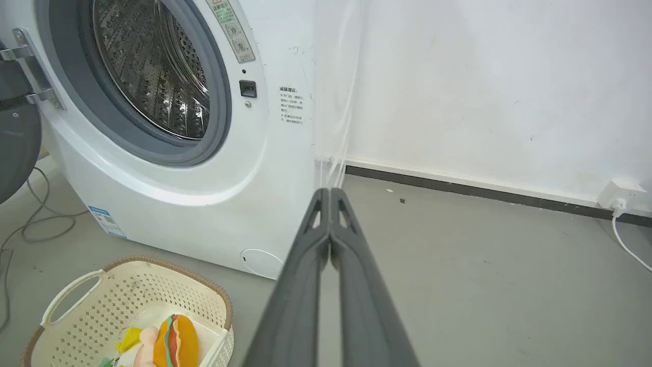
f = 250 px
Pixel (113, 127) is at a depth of 47.1 centimeters.
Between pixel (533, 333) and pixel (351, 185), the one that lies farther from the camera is pixel (351, 185).
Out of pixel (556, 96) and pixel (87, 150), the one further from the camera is pixel (556, 96).
